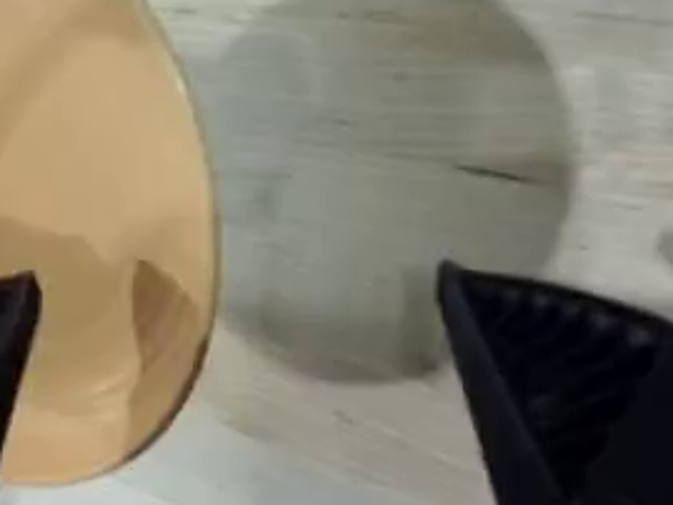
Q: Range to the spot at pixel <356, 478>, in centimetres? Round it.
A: 40 centimetres
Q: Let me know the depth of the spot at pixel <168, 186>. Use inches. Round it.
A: 8 inches
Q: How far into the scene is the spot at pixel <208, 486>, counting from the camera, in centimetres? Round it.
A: 44 centimetres
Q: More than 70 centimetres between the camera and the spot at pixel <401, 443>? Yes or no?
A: No
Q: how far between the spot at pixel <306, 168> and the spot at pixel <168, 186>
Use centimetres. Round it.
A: 22 centimetres
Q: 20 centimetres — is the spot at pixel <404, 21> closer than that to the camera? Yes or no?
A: No
